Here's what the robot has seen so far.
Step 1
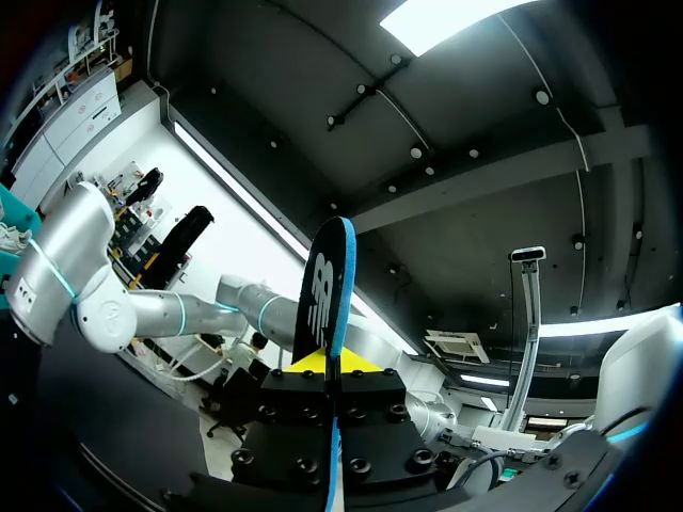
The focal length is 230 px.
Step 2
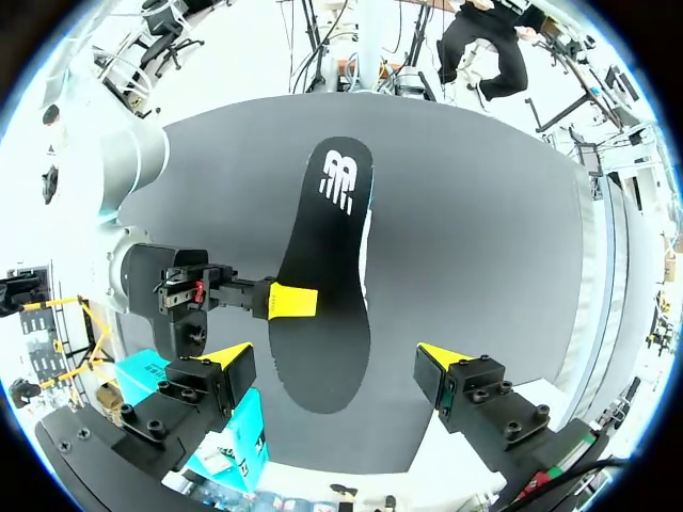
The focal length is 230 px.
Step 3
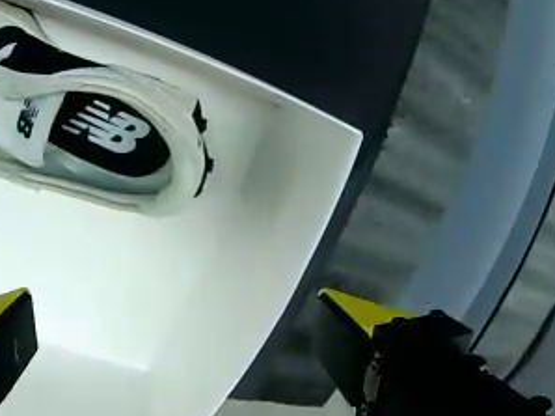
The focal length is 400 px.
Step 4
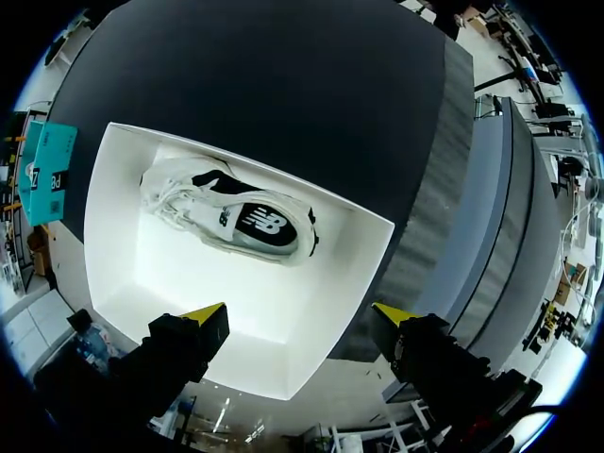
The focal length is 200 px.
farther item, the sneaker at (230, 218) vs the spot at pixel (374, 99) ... The spot at pixel (374, 99).
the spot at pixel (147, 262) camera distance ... 31 centimeters.
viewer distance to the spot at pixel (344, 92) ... 28 centimeters.
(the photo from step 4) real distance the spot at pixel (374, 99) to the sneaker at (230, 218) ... 32 centimeters.
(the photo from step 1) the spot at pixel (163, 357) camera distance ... 212 centimeters.
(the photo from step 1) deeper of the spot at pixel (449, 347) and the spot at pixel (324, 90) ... The spot at pixel (449, 347).
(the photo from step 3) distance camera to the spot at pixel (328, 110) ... 34 centimeters.
